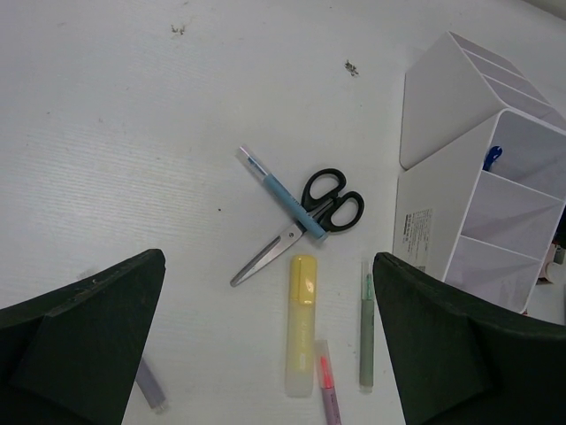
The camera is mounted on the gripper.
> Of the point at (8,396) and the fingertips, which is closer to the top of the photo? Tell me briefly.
The fingertips are nearer the top of the photo than the point at (8,396).
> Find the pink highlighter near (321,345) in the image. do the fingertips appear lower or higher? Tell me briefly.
In the image, the fingertips appear higher than the pink highlighter near (321,345).
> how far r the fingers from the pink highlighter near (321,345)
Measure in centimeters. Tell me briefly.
Approximately 19.0 cm.
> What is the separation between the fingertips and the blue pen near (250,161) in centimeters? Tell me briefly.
It's 19.5 cm.
